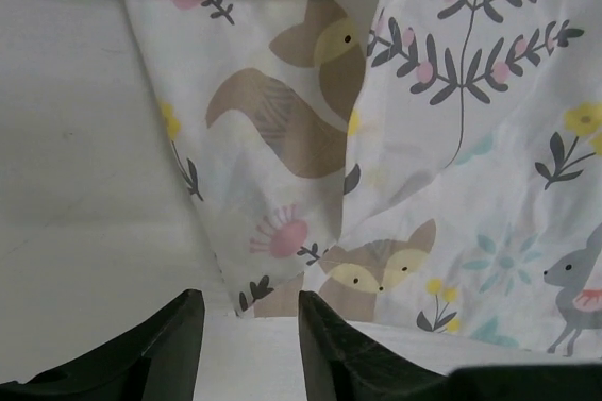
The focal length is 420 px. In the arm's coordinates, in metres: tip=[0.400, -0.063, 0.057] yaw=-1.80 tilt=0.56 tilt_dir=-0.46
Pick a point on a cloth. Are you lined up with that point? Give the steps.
Cloth: at (423, 219)
Going straight down, the gripper lands at: (239, 260)
Offset right in the image ≈ 0.084 m
Offset up in the image ≈ 0.015 m
Image right, in the arm's axes = (cos(yaw), sin(yaw)) = (cos(-1.80), sin(-1.80)) = (-0.227, -0.974)
Image up, in the arm's axes = (-sin(yaw), cos(yaw)) = (0.974, -0.227)
Move = offset right × image right + offset up × image up = 0.084 × (-0.227, -0.974) + 0.015 × (0.974, -0.227) = (-0.004, -0.085) m
New position = tip + move = (0.400, -0.063) + (-0.004, -0.085) = (0.396, -0.148) m
Length of the move = √((-0.004)² + (-0.085)²) = 0.085 m
Lined up (within 0.02 m)? 0.085 ≥ 0.02, so no
